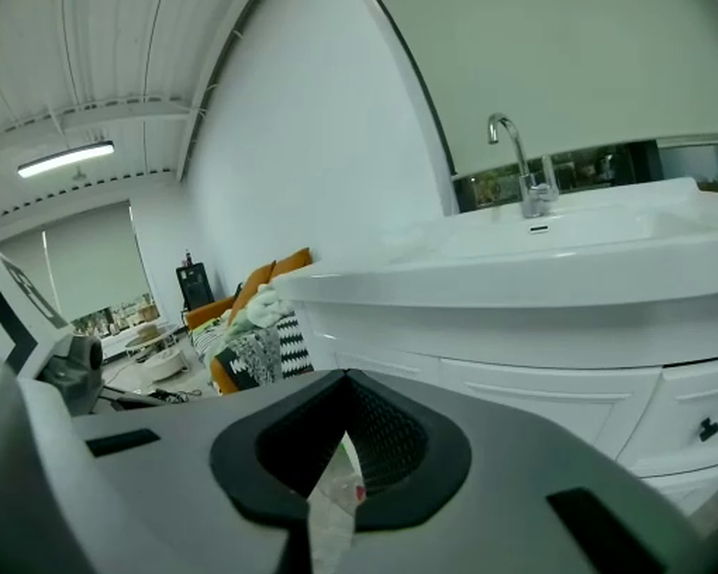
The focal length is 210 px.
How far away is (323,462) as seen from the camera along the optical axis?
8.2 cm

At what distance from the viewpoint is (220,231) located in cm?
220.8

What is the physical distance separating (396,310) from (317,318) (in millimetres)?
206

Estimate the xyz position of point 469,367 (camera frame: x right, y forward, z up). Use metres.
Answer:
(0.150, 0.267, -0.111)

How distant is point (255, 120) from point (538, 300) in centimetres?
171.9

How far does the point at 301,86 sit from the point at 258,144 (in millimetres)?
567

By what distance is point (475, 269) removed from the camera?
0.619 ft

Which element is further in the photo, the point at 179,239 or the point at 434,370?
the point at 179,239

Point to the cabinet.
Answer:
(556, 394)

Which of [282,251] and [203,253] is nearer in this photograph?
[282,251]

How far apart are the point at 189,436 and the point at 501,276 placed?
22.5 cm

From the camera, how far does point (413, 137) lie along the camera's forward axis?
1.984ft

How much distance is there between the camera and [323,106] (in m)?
0.76

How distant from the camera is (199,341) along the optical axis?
1.43 metres

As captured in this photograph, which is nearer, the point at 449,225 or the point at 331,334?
the point at 331,334

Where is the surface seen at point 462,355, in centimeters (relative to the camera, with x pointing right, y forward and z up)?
(13.8, 26.7, -9.2)

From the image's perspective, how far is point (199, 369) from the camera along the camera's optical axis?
5.805 ft

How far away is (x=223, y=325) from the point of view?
153.9 centimetres
